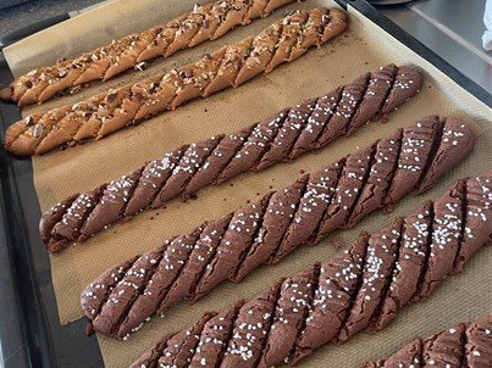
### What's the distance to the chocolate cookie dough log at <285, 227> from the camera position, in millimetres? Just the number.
850

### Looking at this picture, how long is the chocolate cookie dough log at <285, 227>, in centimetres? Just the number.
37.6

